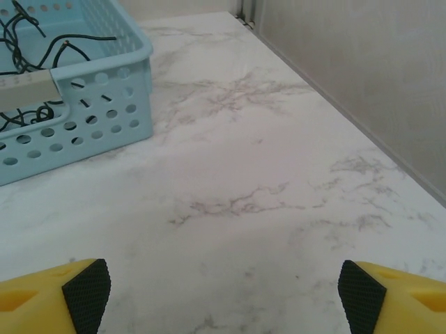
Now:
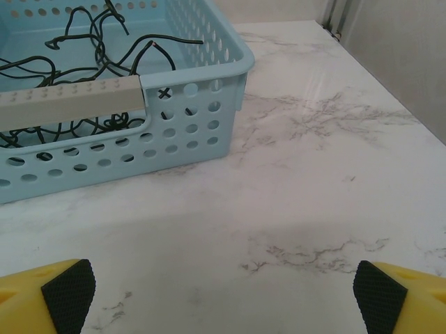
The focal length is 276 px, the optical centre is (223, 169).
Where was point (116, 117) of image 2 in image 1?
[41, 113]
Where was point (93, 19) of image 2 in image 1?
[4, 24]
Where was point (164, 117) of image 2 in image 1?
[83, 106]
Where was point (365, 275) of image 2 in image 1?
on the gripper
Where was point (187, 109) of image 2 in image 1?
[102, 96]
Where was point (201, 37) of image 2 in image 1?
[114, 33]
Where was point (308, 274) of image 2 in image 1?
[225, 218]
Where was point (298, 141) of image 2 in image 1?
[214, 117]
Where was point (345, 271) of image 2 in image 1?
[254, 211]
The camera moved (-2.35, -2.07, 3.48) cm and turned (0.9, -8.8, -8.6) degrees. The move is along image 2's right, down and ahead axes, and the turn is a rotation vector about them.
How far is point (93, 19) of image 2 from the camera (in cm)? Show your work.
In image 1: (4, 24)
Lens distortion: small
Corrected for the turn = (4, 24) rotated by (-0.9, 8.8, 8.6) degrees = (88, 18)
Shift in x = 88 - 93 = -5 px, too small to triangulate
Depth: about 34.3 cm
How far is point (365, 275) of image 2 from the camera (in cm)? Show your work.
In image 1: it moves with the camera, so can't triangulate
Depth: about 8.8 cm
